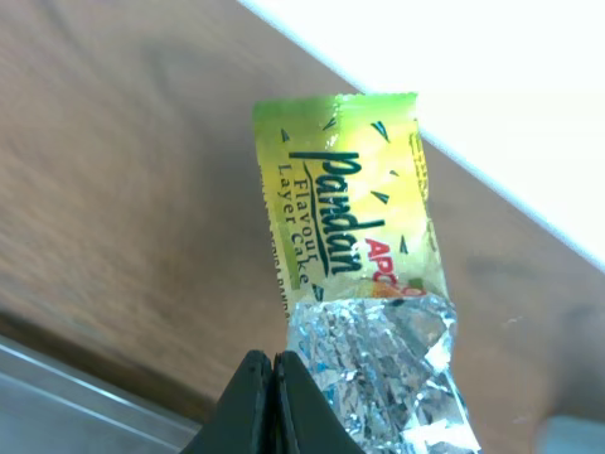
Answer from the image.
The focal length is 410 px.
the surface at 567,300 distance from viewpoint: 16.4in
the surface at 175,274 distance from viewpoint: 9.1in
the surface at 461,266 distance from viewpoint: 14.0in
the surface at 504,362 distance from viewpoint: 13.8in
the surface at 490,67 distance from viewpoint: 12.5in
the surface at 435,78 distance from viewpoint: 13.3in
